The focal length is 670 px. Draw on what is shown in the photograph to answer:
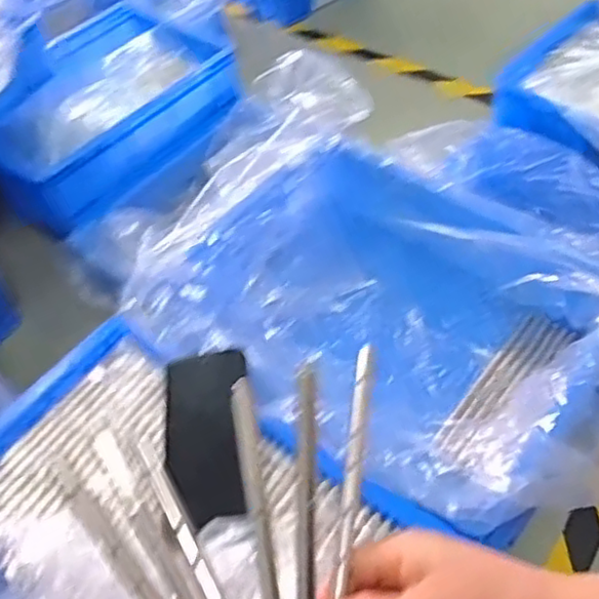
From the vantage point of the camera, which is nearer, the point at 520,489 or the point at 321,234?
the point at 520,489

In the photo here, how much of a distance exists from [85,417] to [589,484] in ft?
1.455

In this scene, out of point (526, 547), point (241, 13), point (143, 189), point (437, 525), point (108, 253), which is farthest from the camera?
point (241, 13)

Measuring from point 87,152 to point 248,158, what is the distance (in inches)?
14.66

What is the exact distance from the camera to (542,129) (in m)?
1.008

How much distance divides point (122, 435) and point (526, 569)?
40.4 cm

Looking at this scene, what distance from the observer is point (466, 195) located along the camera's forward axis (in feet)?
3.467

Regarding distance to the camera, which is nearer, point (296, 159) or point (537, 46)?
point (296, 159)

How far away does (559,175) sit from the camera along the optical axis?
0.989 meters

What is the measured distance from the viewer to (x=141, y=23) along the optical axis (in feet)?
4.135

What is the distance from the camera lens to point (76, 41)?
1.186 meters

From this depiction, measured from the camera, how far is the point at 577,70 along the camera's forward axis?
1.005m

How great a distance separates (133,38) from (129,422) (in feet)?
2.881

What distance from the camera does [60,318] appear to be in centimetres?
118.4

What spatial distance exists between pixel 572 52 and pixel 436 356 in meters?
0.620

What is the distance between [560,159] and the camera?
38.89 inches

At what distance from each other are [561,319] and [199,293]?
1.259 feet

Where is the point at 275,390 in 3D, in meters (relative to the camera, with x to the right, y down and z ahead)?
(-0.023, 0.086, 0.646)

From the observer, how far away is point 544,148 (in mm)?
999

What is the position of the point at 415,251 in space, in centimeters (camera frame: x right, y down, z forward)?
(14.4, -5.9, 82.0)

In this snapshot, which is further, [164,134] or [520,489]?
[164,134]

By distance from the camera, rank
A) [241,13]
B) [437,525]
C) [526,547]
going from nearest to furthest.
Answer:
[437,525]
[526,547]
[241,13]

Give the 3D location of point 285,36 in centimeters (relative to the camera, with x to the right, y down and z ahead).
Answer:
(-3.3, -62.8, 156.8)
